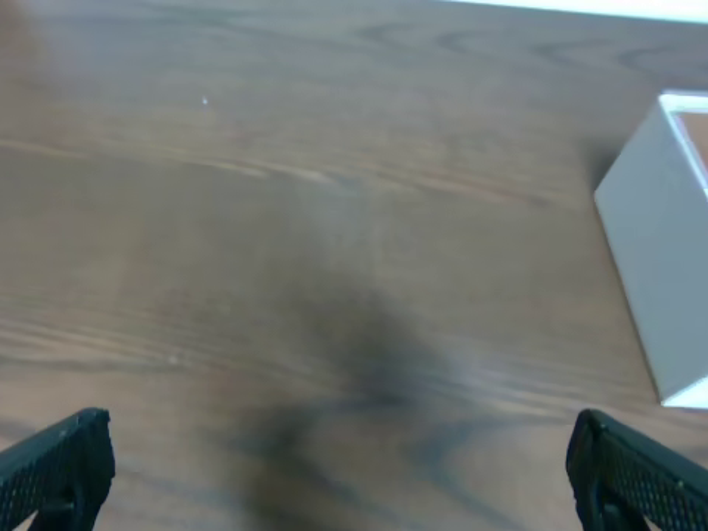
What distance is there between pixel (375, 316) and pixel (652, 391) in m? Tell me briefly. Around 0.188 meters, point to point.
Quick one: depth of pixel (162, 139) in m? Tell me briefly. Looks like 0.430 meters.
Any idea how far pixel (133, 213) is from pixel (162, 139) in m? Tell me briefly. ~0.090 meters
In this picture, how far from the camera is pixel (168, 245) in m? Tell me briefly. Around 0.362 meters.
